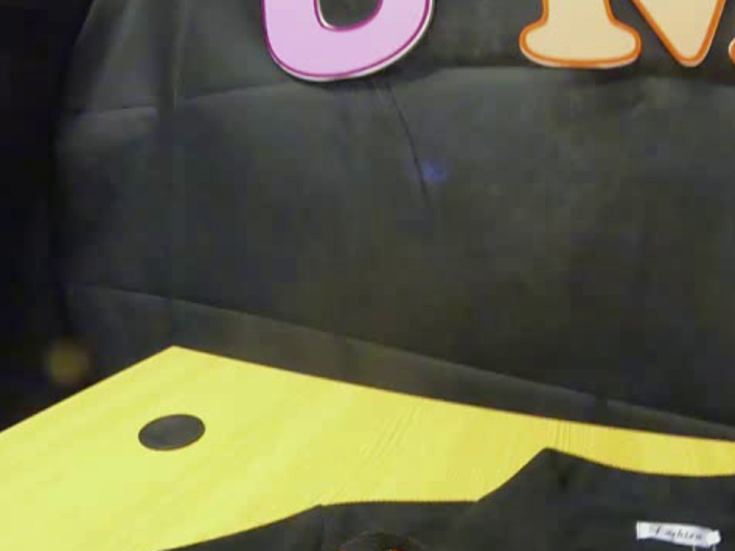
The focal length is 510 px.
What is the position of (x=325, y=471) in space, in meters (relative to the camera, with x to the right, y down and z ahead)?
(-0.025, 0.130, 0.281)

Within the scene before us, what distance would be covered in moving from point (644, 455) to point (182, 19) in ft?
2.75

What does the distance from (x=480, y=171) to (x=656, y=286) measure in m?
0.21

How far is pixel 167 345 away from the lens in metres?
0.74

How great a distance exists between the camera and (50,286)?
2.757ft

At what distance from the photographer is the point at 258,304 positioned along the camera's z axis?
64.4 cm

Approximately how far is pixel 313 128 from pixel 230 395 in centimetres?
35.8

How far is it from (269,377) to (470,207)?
266mm

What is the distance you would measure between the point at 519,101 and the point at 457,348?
29.2cm

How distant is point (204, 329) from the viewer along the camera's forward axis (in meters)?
0.70

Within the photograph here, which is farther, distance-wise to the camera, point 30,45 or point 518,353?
point 30,45

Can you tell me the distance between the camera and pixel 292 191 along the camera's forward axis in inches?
23.53

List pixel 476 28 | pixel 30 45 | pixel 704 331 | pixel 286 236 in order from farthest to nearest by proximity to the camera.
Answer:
pixel 30 45 → pixel 286 236 → pixel 476 28 → pixel 704 331

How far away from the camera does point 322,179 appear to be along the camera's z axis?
576 mm

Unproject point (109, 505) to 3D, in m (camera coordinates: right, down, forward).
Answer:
(-0.148, 0.140, 0.235)

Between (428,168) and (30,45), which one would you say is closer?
(428,168)

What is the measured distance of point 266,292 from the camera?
634 mm

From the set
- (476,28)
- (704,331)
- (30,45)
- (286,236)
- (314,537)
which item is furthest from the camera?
(30,45)

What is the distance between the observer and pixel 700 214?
0.39 m

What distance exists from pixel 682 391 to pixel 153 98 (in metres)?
0.81

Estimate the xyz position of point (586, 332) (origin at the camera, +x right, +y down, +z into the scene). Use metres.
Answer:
(0.208, 0.054, 0.454)

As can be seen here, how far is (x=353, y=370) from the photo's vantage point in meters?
0.59

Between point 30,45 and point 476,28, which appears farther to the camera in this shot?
point 30,45
